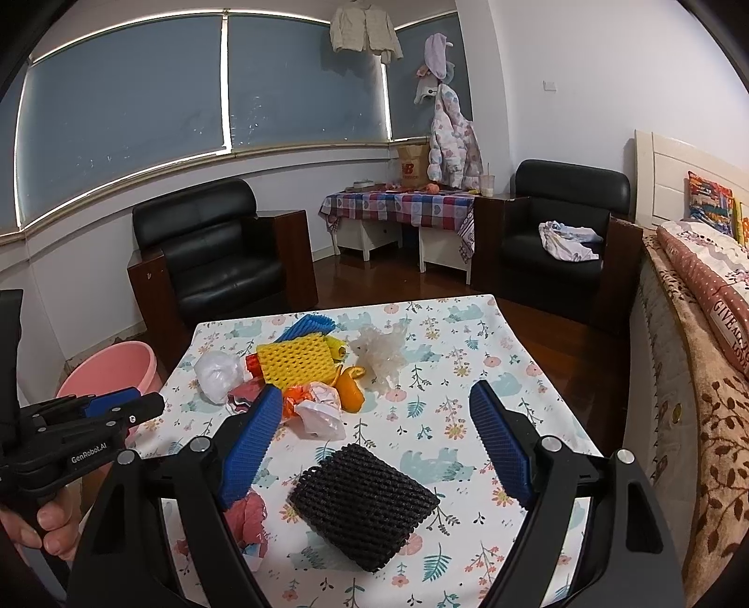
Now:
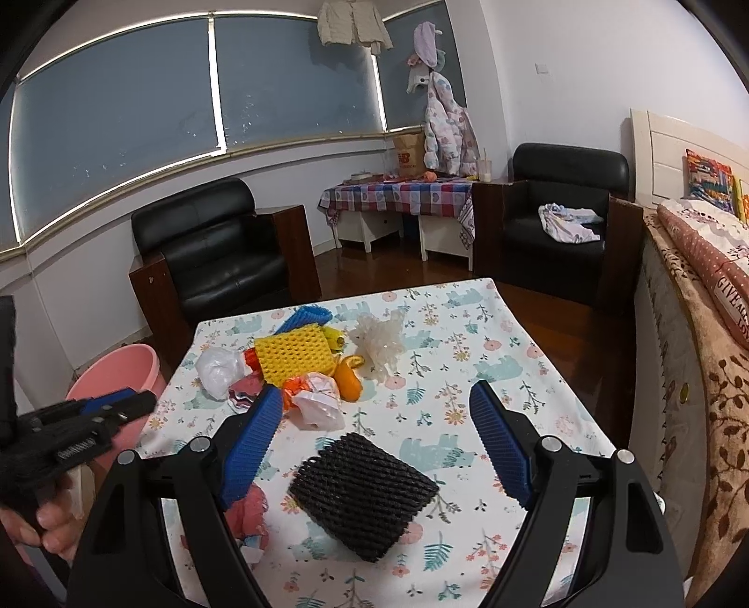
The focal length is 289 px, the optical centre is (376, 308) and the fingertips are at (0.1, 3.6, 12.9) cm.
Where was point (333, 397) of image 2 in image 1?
[335, 408]
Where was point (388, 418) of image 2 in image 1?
[389, 431]
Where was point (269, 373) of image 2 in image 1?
[271, 381]
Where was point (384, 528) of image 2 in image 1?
[383, 538]
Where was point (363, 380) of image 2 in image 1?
[364, 391]
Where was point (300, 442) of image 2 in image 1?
[300, 451]
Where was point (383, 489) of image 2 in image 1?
[384, 501]
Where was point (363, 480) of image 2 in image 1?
[363, 491]
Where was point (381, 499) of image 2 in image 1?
[382, 510]
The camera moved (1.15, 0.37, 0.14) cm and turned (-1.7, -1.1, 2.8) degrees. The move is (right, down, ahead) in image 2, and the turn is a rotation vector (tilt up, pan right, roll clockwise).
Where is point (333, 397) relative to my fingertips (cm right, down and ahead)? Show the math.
In image 1: (335, 408)
Lens distortion: small
Without the rotation = (335, 408) rotated by (1.7, 1.1, -2.8) degrees = (346, 400)
Shift in x = 346 − 333 = 13 px
Pixels from centre = 346 − 376 = -30 px
Depth = (focal length × move right − pixels from centre × move ahead) / shift = (289 × 1.15 − (-30) × 0.14) / 13 = (332.35 − (-4.2)) / 13 = 336.55 / 13 = 25.9 cm
Right of the camera ≈ -4.0 cm
Down from the camera ≈ 8.3 cm
Offset = (right, down, depth) − fingertips = (-4.0, 8.3, 25.9) − (0.1, 3.6, 12.9) = (-4.1, 4.7, 13.0) cm
Would the fingertips close on that exact spot? no
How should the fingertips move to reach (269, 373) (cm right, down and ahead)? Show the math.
In image 1: (271, 381)
Lens distortion: too large to triangulate
Estimated depth ≈ 27.9 cm
Right of the camera ≈ -11.0 cm
Down from the camera ≈ 6.8 cm
Offset = (right, down, depth) − fingertips = (-11.0, 6.8, 27.9) − (0.1, 3.6, 12.9) = (-11.1, 3.2, 15.0) cm
Would the fingertips close on that exact spot? no
